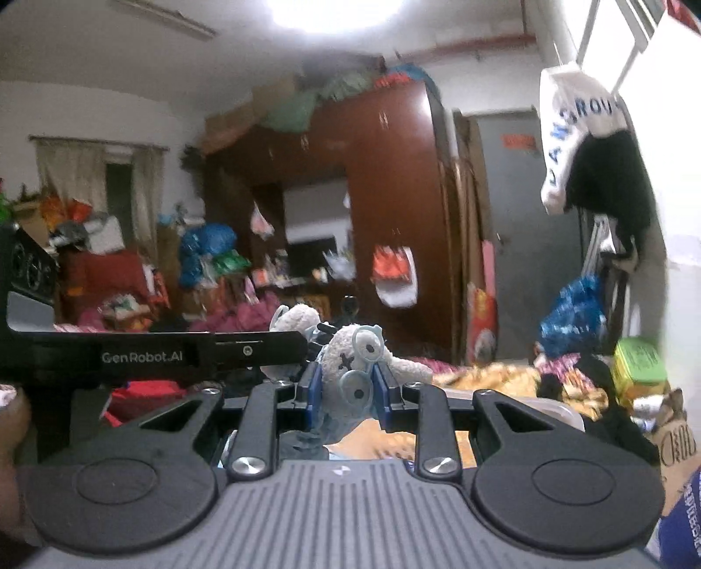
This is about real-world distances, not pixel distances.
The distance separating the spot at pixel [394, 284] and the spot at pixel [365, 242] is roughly 43 cm.
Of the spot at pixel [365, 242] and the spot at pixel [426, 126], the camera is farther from the spot at pixel [365, 242].
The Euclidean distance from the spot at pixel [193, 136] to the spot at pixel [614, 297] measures 467 cm.
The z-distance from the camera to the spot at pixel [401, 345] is 259 cm.
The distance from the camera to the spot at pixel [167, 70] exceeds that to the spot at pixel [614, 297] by 146 cm.
